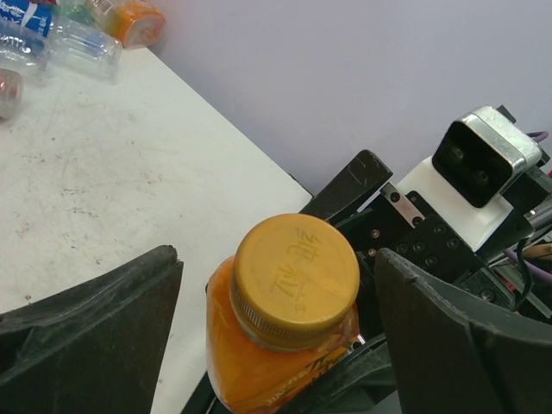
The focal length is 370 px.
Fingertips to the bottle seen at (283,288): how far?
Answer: 1.7 in
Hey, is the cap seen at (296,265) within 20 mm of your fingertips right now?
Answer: no
